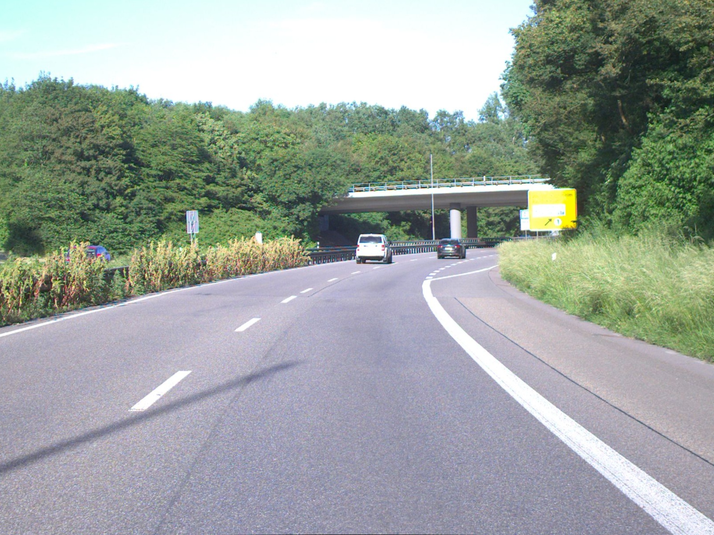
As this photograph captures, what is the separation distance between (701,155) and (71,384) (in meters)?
29.4

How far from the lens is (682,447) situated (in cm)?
1142

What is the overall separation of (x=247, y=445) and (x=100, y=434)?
1314 millimetres

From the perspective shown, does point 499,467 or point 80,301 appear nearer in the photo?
point 499,467

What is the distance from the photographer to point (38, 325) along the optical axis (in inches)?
1012

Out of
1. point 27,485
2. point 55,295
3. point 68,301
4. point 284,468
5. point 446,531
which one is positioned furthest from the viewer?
point 68,301

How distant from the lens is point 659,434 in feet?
40.0

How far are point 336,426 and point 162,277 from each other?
31369 millimetres

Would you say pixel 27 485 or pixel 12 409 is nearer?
pixel 27 485

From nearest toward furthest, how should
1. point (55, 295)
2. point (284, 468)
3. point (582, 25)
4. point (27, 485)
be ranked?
1. point (27, 485)
2. point (284, 468)
3. point (55, 295)
4. point (582, 25)

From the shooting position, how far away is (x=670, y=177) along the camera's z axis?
4811cm

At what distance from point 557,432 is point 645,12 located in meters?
36.2

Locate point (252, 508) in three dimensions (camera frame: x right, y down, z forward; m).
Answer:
(-0.60, 1.38, 8.83)

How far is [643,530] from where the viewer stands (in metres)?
8.25

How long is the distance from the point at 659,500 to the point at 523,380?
24.7 feet

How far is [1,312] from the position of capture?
1042 inches

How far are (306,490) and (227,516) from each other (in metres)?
0.98

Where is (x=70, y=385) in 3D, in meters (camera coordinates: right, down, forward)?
(-2.99, 1.22, 15.94)

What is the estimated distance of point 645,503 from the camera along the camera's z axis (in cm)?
905

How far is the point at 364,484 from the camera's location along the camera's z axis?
31.5 ft

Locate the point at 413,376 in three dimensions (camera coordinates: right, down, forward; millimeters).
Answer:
(630, 1214, 17193)

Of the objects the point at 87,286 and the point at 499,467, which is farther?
the point at 87,286

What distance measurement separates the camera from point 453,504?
8949 millimetres
